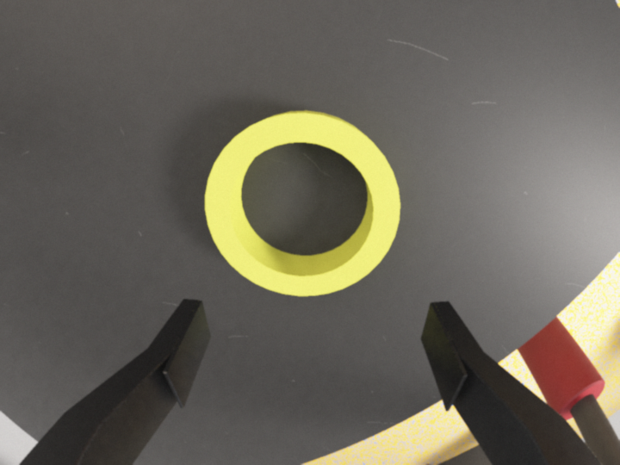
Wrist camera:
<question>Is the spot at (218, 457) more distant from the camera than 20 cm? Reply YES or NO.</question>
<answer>YES</answer>
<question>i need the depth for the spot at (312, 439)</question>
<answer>30.5 cm</answer>
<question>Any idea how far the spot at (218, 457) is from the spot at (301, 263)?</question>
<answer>36.9 cm</answer>
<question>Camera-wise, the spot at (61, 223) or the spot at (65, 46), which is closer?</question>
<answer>the spot at (65, 46)</answer>
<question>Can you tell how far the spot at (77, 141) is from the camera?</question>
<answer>16.9 cm</answer>
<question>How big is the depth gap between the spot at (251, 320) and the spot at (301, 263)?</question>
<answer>3.6 cm</answer>
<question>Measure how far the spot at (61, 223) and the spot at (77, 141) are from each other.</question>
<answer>7.5 cm</answer>
